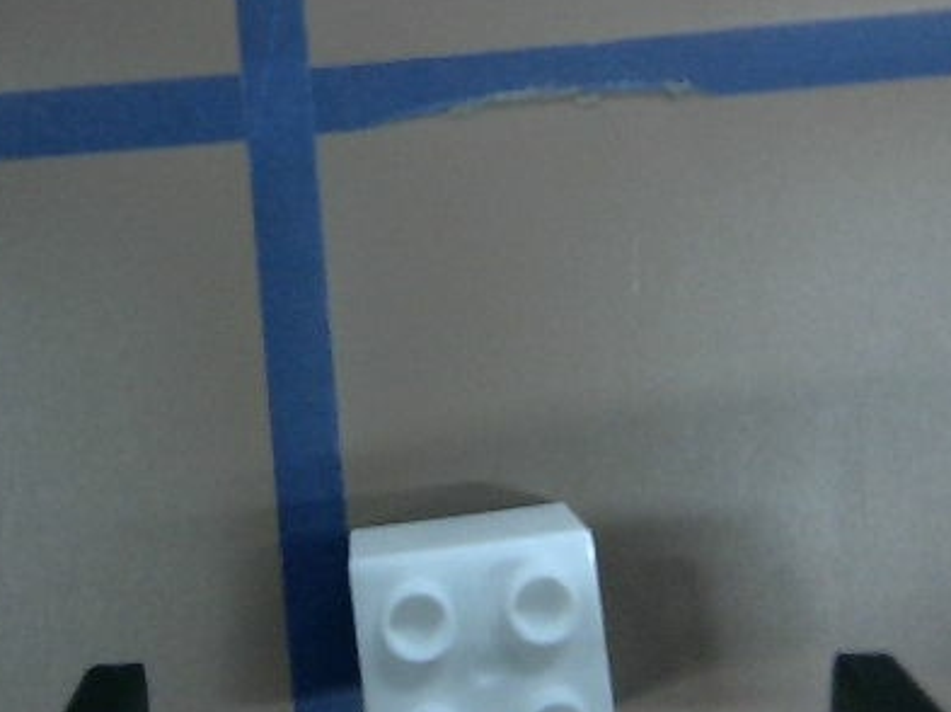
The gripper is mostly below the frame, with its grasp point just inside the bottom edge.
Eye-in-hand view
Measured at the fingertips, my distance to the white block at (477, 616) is 1.9 centimetres.
